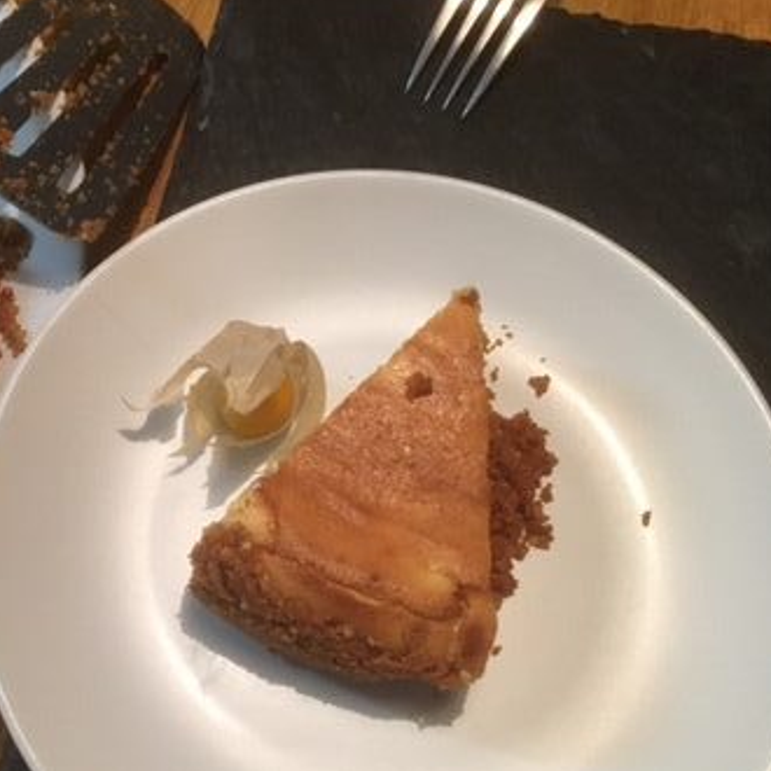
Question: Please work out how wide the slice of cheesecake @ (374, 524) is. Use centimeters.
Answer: 6.0 cm

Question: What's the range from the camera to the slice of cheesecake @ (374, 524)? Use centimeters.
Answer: 47.1 cm

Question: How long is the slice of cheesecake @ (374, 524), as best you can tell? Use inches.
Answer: 3.6 in

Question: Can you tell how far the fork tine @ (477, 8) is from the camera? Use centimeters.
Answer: 55.1 cm

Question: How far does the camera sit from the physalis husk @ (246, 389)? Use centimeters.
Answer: 48.4 cm

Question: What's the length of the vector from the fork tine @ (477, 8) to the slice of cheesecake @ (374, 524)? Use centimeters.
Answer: 16.2 cm

